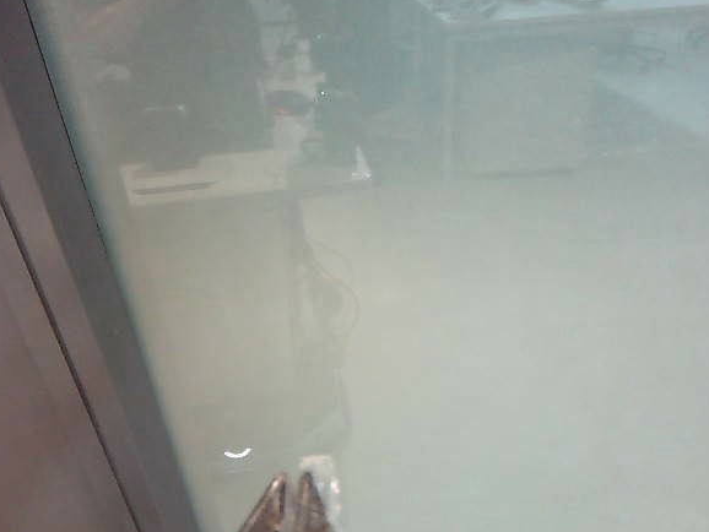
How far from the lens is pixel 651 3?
256 mm

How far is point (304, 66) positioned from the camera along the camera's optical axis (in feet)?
0.898

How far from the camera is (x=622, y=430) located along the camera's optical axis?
1.280 feet

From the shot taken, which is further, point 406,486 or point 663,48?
point 406,486

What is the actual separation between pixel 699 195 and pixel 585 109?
83 mm

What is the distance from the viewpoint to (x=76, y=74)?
0.918 ft

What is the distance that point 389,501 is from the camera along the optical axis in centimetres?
43.8

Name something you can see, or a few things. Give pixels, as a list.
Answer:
- frosted glass (502, 380)

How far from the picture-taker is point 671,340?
13.78 inches

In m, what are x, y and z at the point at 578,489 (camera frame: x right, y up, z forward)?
(0.168, -0.168, 0.422)

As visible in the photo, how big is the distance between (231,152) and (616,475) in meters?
0.353

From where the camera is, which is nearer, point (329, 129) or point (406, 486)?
point (329, 129)

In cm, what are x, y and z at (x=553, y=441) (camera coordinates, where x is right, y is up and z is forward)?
(14.1, -12.5, 39.9)

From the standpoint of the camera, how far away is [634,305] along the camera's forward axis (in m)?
0.339

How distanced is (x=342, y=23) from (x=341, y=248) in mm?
121

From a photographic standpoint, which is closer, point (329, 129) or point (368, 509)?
point (329, 129)

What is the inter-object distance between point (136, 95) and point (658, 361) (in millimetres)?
346

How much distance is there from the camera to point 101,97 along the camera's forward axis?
11.23 inches
